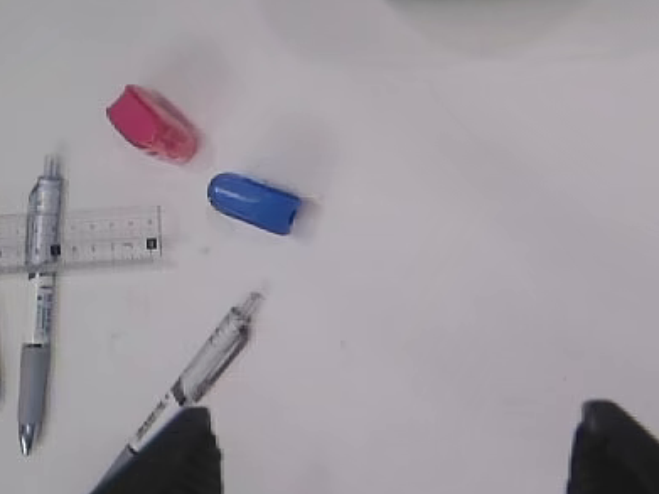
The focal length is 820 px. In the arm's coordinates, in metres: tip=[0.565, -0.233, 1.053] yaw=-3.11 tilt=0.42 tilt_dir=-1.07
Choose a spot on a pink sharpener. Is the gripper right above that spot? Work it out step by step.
Pink sharpener: at (152, 125)
Going straight down, the gripper lands at: (491, 278)
Offset right in the image ~ -0.152 m
Offset up in the image ~ 0.070 m
Image right, in the arm's axes = (cos(yaw), sin(yaw)) = (cos(-3.11), sin(-3.11)) = (-1.000, -0.032)
Image up, in the arm's axes = (-sin(yaw), cos(yaw)) = (0.032, -1.000)
Move = offset right * image right + offset up * image up = -0.152 * (-1.000, -0.032) + 0.070 * (0.032, -1.000) = (0.154, -0.065) m
Target = tip + move = (0.565, -0.233) + (0.154, -0.065) = (0.719, -0.298) m
Length of the move = sqrt(0.154**2 + (-0.065)**2) = 0.167 m
Lined up (within 0.02 m)? 0.167 >= 0.02, so no
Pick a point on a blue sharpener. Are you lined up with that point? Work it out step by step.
Blue sharpener: at (243, 198)
Going straight down, the gripper lands at: (491, 278)
Offset right in the image ~ -0.109 m
Offset up in the image ~ 0.037 m
Image right, in the arm's axes = (cos(yaw), sin(yaw)) = (cos(-3.11), sin(-3.11)) = (-1.000, -0.032)
Image up, in the arm's axes = (-sin(yaw), cos(yaw)) = (0.032, -1.000)
Move = offset right * image right + offset up * image up = -0.109 * (-1.000, -0.032) + 0.037 * (0.032, -1.000) = (0.110, -0.034) m
Target = tip + move = (0.565, -0.233) + (0.110, -0.034) = (0.675, -0.267) m
Length of the move = sqrt(0.110**2 + (-0.034)**2) = 0.115 m
Lined up (within 0.02 m)? 0.115 >= 0.02, so no
